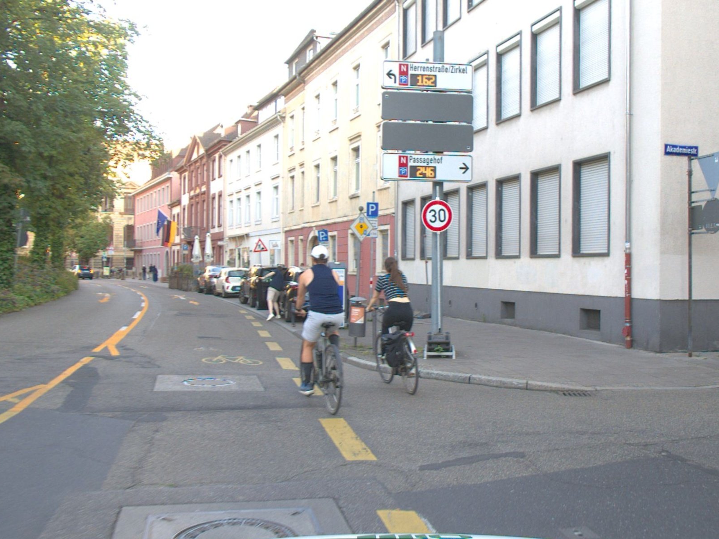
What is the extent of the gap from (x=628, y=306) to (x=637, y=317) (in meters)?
0.36

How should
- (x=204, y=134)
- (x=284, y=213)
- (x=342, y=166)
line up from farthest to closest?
(x=204, y=134), (x=284, y=213), (x=342, y=166)

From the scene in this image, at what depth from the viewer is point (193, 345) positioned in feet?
46.9

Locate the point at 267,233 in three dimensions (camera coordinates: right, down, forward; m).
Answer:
(-5.98, -2.24, 47.41)

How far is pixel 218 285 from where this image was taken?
3943 centimetres

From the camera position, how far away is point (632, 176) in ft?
46.2

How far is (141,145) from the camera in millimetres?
27629

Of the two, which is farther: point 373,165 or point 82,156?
point 82,156

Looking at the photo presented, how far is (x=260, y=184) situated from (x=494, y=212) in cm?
3135

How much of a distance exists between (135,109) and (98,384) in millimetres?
19415

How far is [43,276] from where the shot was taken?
2680cm

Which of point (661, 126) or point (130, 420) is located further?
point (661, 126)

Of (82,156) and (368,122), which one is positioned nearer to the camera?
(368,122)

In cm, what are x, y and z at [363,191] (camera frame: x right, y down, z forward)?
(17, -315, 3079)

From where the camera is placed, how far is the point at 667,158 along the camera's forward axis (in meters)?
13.4

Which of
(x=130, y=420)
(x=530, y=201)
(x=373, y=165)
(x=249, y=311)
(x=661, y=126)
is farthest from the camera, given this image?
(x=373, y=165)

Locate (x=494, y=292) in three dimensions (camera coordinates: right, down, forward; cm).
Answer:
(371, 61, 1982)

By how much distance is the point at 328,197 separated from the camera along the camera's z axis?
117ft

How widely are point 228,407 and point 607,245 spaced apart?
10100mm

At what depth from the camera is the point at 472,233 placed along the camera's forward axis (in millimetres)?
21294

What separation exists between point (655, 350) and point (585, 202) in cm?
383

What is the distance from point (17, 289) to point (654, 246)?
19.0 meters

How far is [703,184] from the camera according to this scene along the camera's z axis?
13.6m
